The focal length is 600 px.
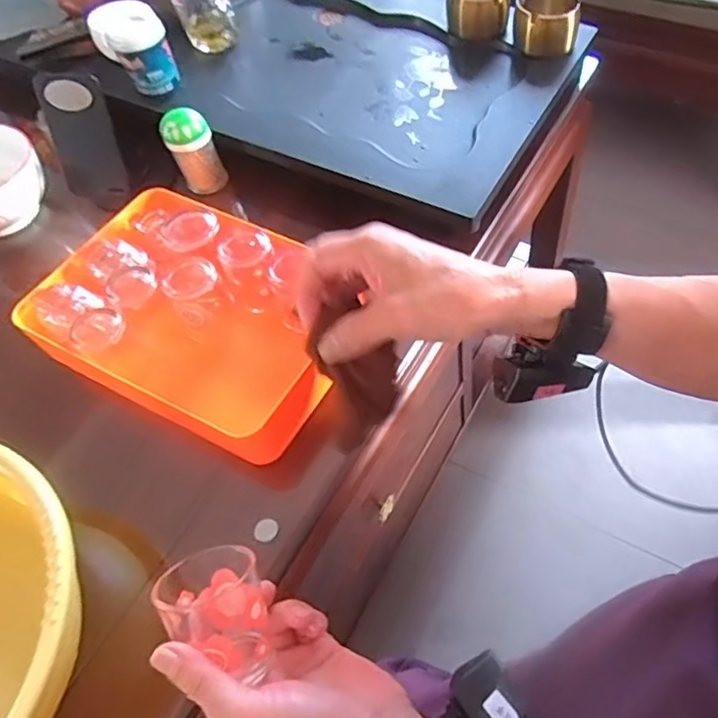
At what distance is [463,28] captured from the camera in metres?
0.722

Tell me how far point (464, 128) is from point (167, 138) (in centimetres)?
31.4

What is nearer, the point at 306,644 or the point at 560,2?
the point at 306,644

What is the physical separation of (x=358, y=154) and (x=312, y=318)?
33.0 cm

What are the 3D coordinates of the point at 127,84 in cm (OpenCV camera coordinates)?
(-25.8, -31.8, 75.6)

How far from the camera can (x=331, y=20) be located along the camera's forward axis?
2.696 ft

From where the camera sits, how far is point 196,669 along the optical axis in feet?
1.094

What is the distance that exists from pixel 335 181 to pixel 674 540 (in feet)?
2.509

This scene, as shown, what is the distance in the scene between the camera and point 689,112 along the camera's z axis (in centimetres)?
119.1

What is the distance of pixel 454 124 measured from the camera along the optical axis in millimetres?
670

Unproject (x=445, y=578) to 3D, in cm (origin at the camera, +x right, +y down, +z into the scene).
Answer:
(17.0, 41.8, 111.3)

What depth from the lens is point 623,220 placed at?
1.309m

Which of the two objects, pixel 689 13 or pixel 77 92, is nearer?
pixel 77 92

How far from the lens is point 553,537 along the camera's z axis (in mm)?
1006

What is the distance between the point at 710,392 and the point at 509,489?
662mm

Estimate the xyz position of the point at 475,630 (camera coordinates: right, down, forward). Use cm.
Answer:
(22.6, 51.5, 109.9)

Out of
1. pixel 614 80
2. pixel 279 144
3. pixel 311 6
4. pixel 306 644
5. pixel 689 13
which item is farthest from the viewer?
pixel 614 80

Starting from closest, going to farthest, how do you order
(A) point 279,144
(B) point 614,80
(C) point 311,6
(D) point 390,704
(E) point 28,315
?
(D) point 390,704 → (E) point 28,315 → (A) point 279,144 → (C) point 311,6 → (B) point 614,80

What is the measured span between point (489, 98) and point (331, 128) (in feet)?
0.604

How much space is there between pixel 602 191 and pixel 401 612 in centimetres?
100.3

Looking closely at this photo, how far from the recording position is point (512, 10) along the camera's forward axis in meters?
0.707

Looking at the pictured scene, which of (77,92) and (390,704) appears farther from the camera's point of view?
(77,92)

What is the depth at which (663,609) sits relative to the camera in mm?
356
